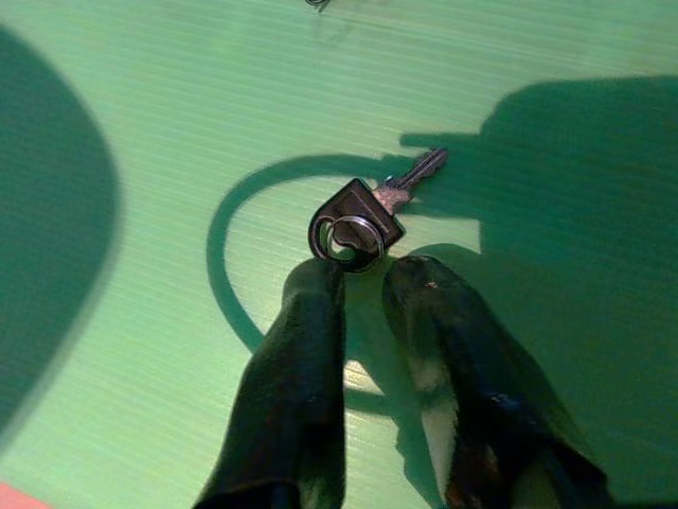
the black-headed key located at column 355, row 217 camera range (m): 0.11
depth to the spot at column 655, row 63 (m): 0.10
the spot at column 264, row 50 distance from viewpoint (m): 0.12
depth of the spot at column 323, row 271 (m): 0.11
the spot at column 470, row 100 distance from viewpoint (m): 0.10
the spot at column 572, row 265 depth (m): 0.10
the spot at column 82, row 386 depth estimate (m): 0.14
